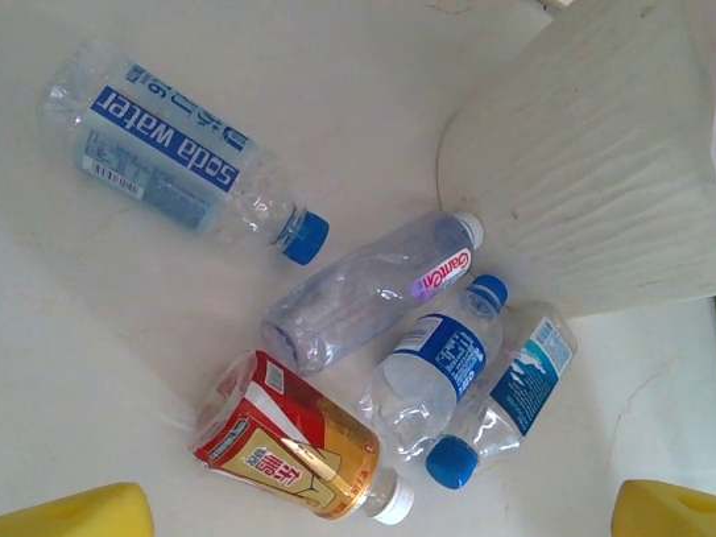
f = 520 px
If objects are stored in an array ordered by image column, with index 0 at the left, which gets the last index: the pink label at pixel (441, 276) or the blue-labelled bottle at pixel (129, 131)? the pink label
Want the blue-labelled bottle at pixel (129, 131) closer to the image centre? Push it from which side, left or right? left
